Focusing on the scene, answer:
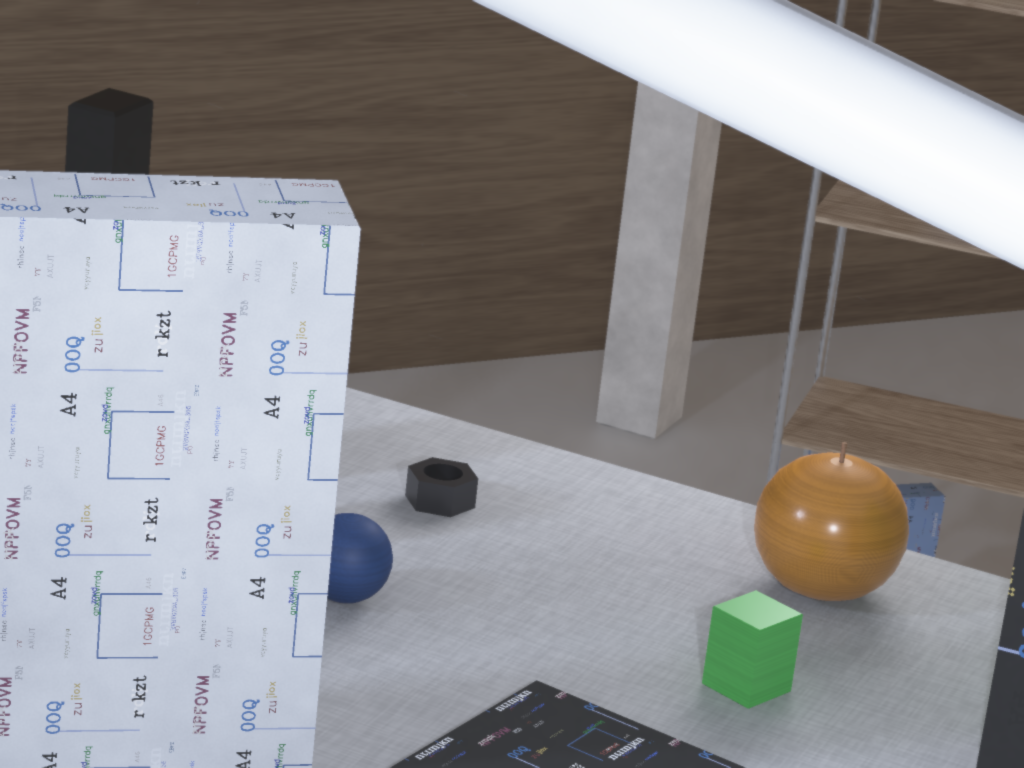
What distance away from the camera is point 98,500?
4.046 feet

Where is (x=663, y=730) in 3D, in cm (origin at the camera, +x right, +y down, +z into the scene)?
(6.8, 15.5, 139.0)

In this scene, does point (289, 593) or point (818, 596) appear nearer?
point (289, 593)

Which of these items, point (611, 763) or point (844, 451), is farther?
point (844, 451)

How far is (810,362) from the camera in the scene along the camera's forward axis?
430.3cm

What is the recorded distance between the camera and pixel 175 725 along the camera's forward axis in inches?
50.42

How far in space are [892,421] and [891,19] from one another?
0.996m

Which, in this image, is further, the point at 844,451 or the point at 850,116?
the point at 844,451

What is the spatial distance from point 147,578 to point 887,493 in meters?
0.417

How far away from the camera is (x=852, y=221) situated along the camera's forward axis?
10.700 ft

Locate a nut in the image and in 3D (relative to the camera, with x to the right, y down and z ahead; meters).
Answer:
(441, 487), at (-0.036, 0.052, 1.570)

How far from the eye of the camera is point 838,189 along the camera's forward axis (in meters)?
3.356

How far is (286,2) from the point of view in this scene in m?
3.839

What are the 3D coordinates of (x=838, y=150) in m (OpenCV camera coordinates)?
(0.101, -0.072, 0.958)

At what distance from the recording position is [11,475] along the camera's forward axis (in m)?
1.221

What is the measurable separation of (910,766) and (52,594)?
0.397 metres

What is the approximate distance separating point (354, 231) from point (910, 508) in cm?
229.5

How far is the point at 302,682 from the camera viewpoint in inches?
50.59
